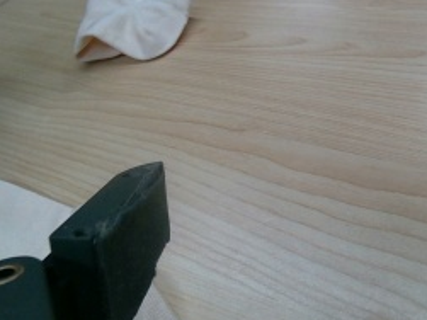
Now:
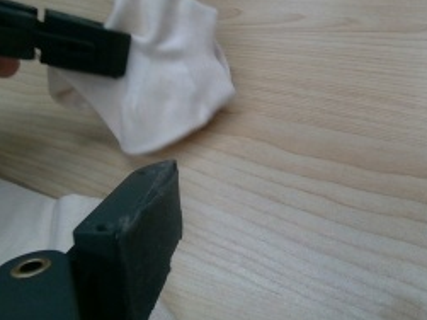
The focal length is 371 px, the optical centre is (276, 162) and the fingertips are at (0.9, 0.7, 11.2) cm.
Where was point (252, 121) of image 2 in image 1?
[254, 139]
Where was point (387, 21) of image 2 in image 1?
[383, 46]
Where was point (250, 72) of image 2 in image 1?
[254, 92]
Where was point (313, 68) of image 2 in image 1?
[313, 90]
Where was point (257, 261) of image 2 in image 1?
[256, 268]
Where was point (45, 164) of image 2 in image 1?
[61, 174]
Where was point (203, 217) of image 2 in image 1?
[207, 227]
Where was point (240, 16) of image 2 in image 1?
[247, 38]
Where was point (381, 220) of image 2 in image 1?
[371, 233]
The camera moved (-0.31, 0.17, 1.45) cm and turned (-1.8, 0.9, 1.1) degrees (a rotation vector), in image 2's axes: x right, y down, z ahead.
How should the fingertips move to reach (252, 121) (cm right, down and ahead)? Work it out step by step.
Match in image 1: (254, 139)
Lens distortion: small
With the camera's turn undone = (254, 139) rotated by (1.8, -0.9, -1.1) degrees = (248, 128)
Shift in y = 128 - 121 = 7 px, too small to triangulate
Estimated depth ≈ 20.3 cm
Right of the camera = (x - centre x) × depth / focal length = (252 - 276) × 20.3 / 371 = -1.3 cm
Down from the camera = (y - centre y) × depth / focal length = (121 - 162) × 20.3 / 371 = -2.2 cm
From the fingertips = (right, down, depth) - fingertips = (-1.3, -2.2, 20.3) - (0.9, 0.7, 11.2) = (-2.2, -2.9, 9.1) cm
If I closed now, would that point be between the fingertips? no
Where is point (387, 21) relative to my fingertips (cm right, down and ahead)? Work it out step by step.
Match in image 1: (383, 46)
Lens distortion: small, but the shift is too small to rely on once the turn is undone
Estimated depth ≈ 23.5 cm
Right of the camera = (x - centre x) × depth / focal length = (387 - 276) × 23.5 / 371 = 7.0 cm
Down from the camera = (y - centre y) × depth / focal length = (21 - 162) × 23.5 / 371 = -8.9 cm
From the fingertips = (right, down, depth) - fingertips = (7.0, -8.9, 23.5) - (0.9, 0.7, 11.2) = (6.1, -9.6, 12.3) cm
If I closed now, would that point be between the fingertips? no
